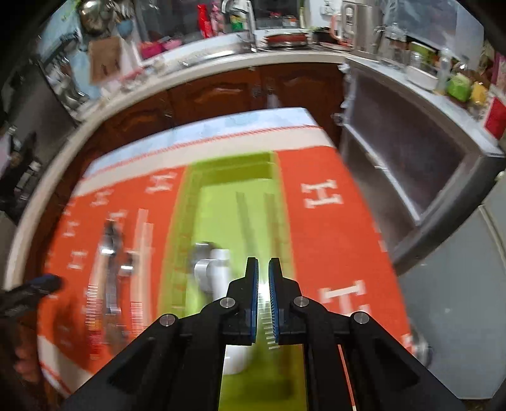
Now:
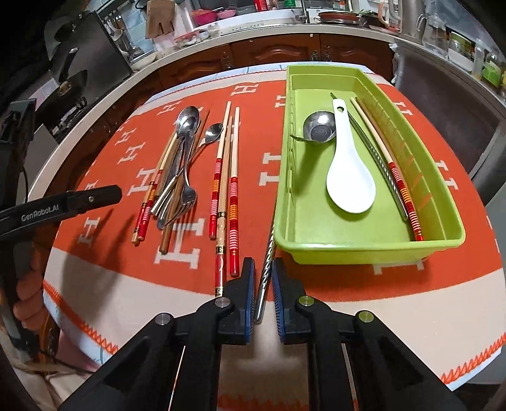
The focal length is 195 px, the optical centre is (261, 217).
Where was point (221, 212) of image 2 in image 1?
hidden
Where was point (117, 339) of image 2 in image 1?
out of view
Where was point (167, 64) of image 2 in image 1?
[108, 118]
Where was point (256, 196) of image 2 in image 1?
hidden
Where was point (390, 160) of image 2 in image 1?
hidden
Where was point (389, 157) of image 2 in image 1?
hidden
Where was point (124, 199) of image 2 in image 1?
[80, 315]
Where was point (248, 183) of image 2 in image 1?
hidden
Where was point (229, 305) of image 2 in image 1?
on the gripper
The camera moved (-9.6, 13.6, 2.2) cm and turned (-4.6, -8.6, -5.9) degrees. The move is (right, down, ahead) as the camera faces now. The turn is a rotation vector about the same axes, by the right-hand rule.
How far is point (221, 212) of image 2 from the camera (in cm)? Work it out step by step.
Same point in image 1: hidden, so can't triangulate
Estimated depth ~ 15.7 cm
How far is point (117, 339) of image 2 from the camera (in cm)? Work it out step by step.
Same point in image 1: out of view, so can't triangulate
Estimated depth ~ 11.3 cm
